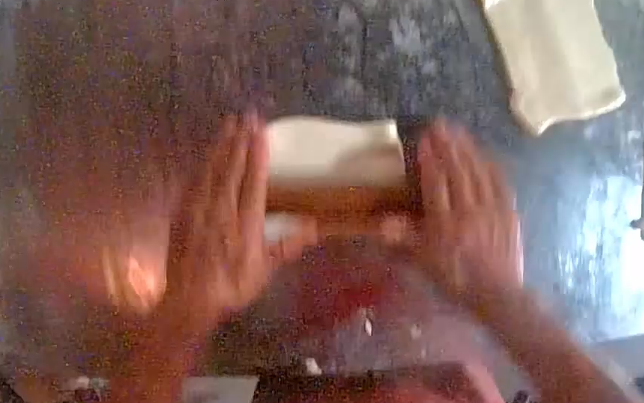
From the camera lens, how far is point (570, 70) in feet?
1.33

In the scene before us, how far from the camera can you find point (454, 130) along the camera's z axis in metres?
0.41

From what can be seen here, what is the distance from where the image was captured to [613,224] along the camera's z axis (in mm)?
439

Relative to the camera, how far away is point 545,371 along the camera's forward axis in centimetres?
34.0

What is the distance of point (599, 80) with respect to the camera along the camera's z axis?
40.7cm

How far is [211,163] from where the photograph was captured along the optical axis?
0.39 meters

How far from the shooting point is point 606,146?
0.42 metres
